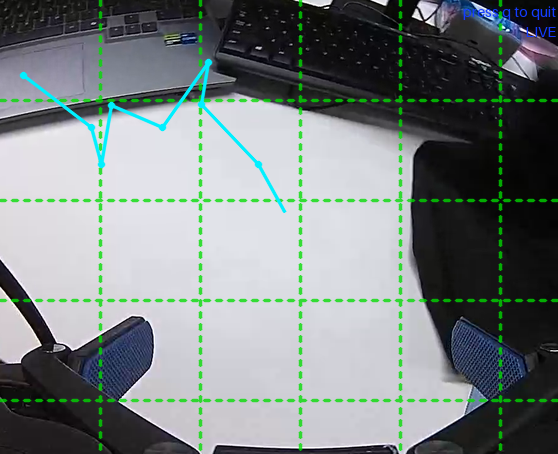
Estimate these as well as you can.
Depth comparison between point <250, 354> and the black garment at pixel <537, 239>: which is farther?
the black garment at pixel <537, 239>
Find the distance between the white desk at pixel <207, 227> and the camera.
37.9 centimetres
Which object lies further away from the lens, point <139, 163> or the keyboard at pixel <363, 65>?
the keyboard at pixel <363, 65>
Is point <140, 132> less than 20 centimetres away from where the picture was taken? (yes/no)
no
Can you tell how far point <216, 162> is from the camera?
40.9 centimetres
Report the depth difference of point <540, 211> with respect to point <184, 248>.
7.5 centimetres
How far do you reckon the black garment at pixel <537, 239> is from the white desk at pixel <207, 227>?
32.6 centimetres
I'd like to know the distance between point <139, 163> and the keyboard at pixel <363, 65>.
25.5 centimetres
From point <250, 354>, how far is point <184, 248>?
9.9 centimetres
